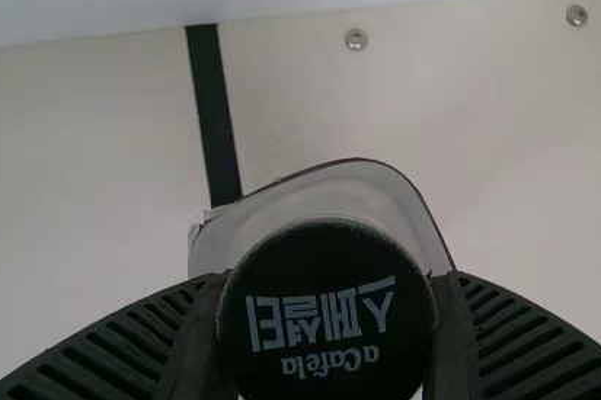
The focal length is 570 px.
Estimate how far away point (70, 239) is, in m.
0.315
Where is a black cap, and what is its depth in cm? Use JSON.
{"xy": [326, 309], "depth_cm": 9.5}
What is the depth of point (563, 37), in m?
0.356
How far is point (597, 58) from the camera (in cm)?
35.7
